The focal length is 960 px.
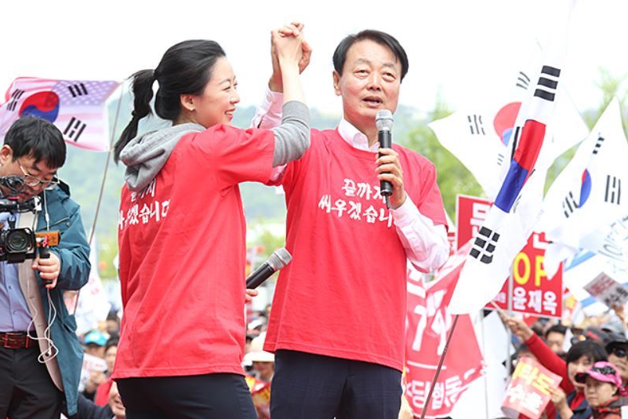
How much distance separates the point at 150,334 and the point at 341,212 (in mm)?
977

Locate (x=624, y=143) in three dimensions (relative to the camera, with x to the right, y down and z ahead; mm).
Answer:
(2635, -556, 8129)

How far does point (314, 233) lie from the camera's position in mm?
3719

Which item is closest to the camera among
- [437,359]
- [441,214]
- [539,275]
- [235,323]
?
[235,323]

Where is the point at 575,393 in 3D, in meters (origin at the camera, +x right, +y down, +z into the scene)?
(1.97, 1.38, 7.19)

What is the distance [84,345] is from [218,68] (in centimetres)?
907

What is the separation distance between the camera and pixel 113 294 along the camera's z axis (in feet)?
100

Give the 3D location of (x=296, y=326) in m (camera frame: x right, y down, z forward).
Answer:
(-0.07, 0.44, 3.64)

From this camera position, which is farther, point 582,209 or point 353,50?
point 582,209

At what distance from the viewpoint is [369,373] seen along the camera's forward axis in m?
3.64

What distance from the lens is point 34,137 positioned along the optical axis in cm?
435

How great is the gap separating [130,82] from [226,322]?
107 centimetres

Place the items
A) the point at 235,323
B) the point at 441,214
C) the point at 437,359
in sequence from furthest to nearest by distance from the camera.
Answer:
the point at 437,359 → the point at 441,214 → the point at 235,323

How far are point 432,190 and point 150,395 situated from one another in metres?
1.52

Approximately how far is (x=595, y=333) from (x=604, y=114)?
112 inches

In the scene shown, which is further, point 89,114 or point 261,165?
point 89,114

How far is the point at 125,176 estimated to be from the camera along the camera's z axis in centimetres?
339

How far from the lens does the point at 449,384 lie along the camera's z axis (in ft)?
22.8

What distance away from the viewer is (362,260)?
3685mm

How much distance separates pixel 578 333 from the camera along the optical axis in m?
10.3

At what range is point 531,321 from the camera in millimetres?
9924

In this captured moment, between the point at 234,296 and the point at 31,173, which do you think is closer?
the point at 234,296

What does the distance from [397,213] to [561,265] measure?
469 centimetres
